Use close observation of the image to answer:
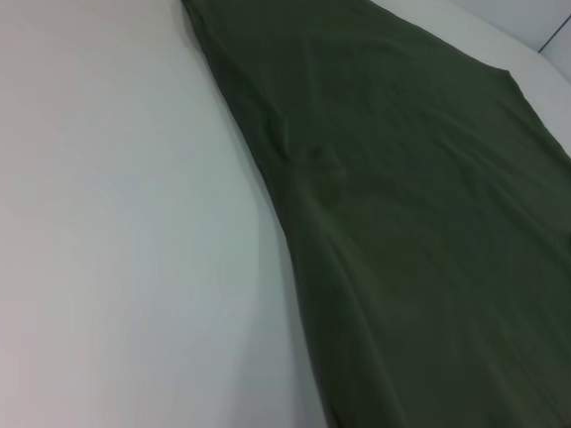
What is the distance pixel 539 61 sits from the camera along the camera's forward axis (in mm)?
1154

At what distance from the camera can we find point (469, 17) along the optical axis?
1080mm

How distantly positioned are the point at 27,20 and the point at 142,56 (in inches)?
2.54

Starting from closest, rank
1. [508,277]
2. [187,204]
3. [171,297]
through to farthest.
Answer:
1. [171,297]
2. [187,204]
3. [508,277]

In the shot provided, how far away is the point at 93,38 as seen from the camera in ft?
1.139

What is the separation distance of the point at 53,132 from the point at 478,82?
60.4 cm

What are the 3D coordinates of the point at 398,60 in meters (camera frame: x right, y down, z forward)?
(0.117, -0.159, 0.634)

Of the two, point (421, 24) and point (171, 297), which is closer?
point (171, 297)

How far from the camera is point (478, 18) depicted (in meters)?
1.126

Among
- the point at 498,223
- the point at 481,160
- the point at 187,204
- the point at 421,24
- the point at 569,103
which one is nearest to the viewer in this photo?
the point at 187,204

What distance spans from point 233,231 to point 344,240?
6.7 centimetres

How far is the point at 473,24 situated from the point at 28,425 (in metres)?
1.037

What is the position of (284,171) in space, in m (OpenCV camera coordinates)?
(-0.001, -0.024, 0.338)

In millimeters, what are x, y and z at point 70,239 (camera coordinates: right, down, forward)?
(-82, 10, 231)

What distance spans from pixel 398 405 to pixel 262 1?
394mm

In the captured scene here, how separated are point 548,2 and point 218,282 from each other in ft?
3.676

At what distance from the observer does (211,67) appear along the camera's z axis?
1.302ft

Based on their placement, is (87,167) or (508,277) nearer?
(87,167)

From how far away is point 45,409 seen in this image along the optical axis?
17.9 cm

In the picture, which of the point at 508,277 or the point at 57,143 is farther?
the point at 508,277

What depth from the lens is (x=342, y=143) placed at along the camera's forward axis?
0.416m

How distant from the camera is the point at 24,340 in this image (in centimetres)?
19.1

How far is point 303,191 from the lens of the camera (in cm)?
33.4
